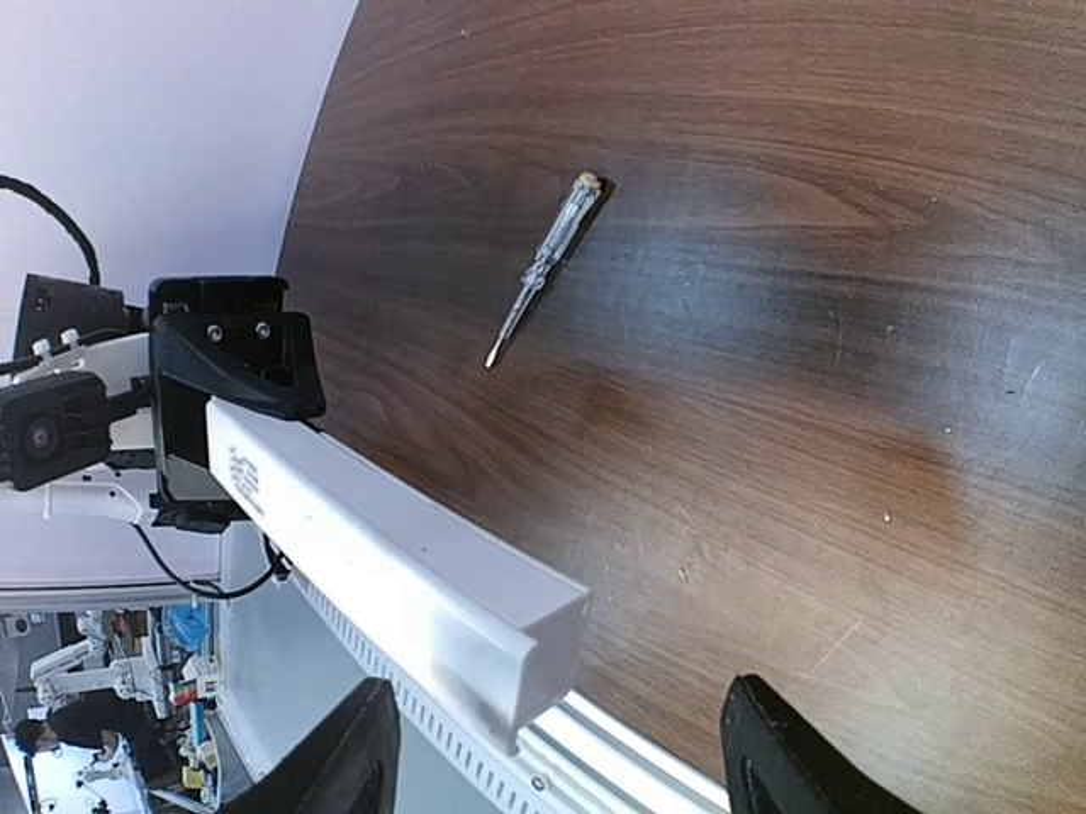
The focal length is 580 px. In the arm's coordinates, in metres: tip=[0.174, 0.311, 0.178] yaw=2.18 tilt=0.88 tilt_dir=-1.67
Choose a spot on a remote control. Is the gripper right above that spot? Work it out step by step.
Remote control: at (509, 636)
Going straight down, the gripper lands at: (560, 711)
Gap right in the image ≈ -0.004 m
Gap up in the image ≈ 0.016 m
Image right, in the arm's axes = (cos(yaw), sin(yaw)) = (cos(2.18), sin(2.18)) = (-0.572, 0.820)
Image up, in the arm's axes = (-sin(yaw), cos(yaw)) = (-0.820, -0.572)
Move = gap right · image right + gap up · image up = -0.004 · (-0.572, 0.820) + 0.016 · (-0.820, -0.572) = (-0.011, -0.012) m
Target = tip + move = (0.174, 0.311) + (-0.011, -0.012) = (0.163, 0.299) m
Distance to move = √((-0.011)² + (-0.012)²) = 0.016 m
Lined up (within 0.02 m)? 0.016 < 0.02, so yes
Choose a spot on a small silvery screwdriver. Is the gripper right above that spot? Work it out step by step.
Small silvery screwdriver: at (547, 268)
Going straight down, the gripper lands at: (560, 711)
Gap right in the image ≈ -0.149 m
Gap up in the image ≈ 0.157 m
Image right, in the arm's axes = (cos(yaw), sin(yaw)) = (cos(2.18), sin(2.18)) = (-0.572, 0.820)
Image up, in the arm's axes = (-sin(yaw), cos(yaw)) = (-0.820, -0.572)
Move = gap right · image right + gap up · image up = -0.149 · (-0.572, 0.820) + 0.157 · (-0.820, -0.572) = (-0.044, -0.212) m
Target = tip + move = (0.174, 0.311) + (-0.044, -0.212) = (0.130, 0.099) m
Distance to move = √((-0.044)² + (-0.212)²) = 0.217 m
Lined up (within 0.02 m)? 0.217 ≥ 0.02, so no
